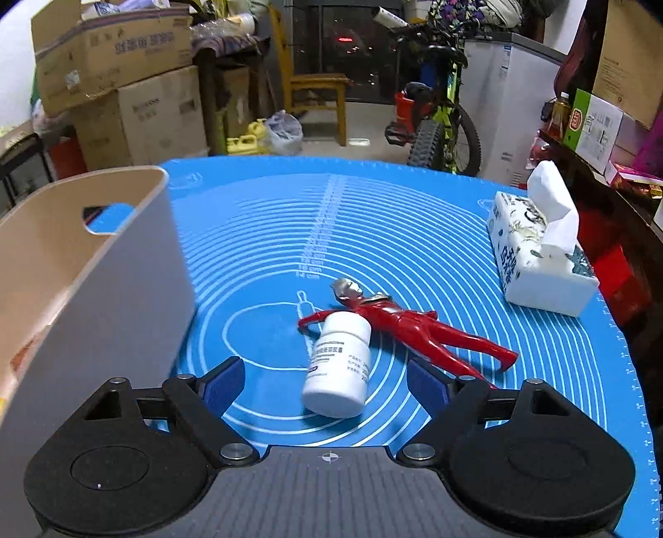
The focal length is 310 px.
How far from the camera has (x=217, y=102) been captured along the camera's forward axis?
1.046 m

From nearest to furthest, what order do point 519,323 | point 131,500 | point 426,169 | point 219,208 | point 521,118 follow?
point 131,500
point 519,323
point 219,208
point 426,169
point 521,118

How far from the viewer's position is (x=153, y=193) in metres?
0.152

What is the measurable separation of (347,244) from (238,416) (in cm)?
19.8

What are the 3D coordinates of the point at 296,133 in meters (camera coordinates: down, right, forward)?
(-0.882, -0.182, 1.569)

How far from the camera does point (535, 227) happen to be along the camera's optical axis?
24.7cm

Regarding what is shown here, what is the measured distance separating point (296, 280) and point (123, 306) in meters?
0.161

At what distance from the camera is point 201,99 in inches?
37.05

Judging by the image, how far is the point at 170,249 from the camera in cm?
18.0

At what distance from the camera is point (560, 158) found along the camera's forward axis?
791 mm

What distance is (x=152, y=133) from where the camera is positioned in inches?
28.86

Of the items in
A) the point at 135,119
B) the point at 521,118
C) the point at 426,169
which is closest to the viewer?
the point at 426,169

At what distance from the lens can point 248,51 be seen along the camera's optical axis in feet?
3.770

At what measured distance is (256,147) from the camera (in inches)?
50.96

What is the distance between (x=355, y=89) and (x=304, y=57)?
2.074 feet

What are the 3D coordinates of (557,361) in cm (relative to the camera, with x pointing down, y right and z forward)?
(5.9, 19.5, 20.9)

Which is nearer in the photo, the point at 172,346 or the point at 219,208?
the point at 172,346

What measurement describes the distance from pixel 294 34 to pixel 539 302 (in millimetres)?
2671

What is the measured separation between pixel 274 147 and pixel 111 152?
98.2 cm

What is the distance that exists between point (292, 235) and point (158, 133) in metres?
0.781

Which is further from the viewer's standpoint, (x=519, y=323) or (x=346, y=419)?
(x=519, y=323)

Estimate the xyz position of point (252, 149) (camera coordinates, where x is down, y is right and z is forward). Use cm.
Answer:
(-64.8, -35.2, 127.9)

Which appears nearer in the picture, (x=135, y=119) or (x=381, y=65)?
(x=135, y=119)
